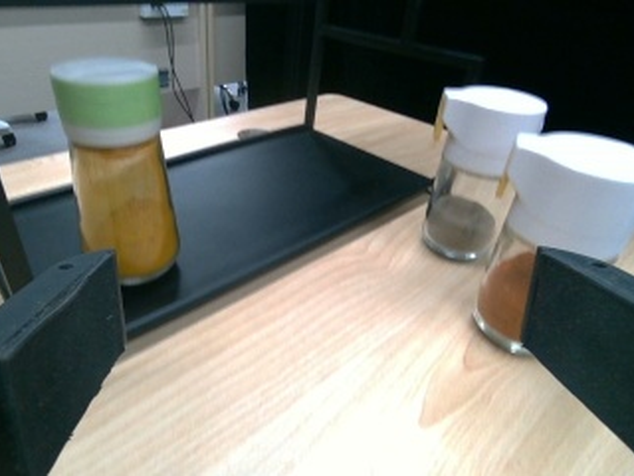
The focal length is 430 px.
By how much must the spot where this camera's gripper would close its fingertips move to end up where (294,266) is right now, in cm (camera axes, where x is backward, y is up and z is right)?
(-24.3, -1.6, -1.8)

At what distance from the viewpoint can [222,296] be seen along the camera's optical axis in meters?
0.318

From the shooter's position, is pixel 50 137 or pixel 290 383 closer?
pixel 290 383

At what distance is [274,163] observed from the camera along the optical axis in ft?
1.597

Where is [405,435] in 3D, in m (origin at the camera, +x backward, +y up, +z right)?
(-0.244, -0.110, 0.048)

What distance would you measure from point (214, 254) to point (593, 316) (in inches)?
11.30

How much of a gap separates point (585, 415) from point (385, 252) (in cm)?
17.9

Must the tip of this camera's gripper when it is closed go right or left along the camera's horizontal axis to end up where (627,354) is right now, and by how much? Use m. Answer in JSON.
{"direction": "right", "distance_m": 0.054}

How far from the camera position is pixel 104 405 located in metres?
0.235

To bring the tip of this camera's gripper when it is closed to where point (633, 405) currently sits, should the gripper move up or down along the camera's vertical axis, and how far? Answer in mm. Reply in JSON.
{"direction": "down", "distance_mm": 21}

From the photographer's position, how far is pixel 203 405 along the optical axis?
0.797 feet

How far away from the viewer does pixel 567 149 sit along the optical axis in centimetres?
24.6

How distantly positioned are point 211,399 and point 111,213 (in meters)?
0.132

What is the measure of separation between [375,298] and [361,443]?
12.0 cm

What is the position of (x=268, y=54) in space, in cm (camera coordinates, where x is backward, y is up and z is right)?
(-150.3, 64.5, -17.3)

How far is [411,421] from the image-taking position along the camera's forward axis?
25.2cm

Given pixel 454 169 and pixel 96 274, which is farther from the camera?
pixel 454 169

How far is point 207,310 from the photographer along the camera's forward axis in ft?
1.000

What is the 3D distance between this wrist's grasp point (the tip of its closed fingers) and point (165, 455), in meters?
0.166

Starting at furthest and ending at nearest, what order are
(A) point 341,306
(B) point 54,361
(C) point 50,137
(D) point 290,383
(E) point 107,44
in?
(C) point 50,137
(E) point 107,44
(A) point 341,306
(D) point 290,383
(B) point 54,361

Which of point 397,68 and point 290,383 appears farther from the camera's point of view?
point 397,68

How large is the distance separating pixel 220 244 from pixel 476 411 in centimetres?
21.6

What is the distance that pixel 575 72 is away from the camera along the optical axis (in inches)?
30.64

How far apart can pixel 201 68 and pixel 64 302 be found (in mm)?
1823

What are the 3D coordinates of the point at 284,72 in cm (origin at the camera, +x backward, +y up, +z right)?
(-149.7, 57.7, -11.7)

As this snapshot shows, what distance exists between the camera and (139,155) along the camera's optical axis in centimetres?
25.5

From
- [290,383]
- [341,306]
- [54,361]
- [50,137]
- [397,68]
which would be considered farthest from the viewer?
[50,137]
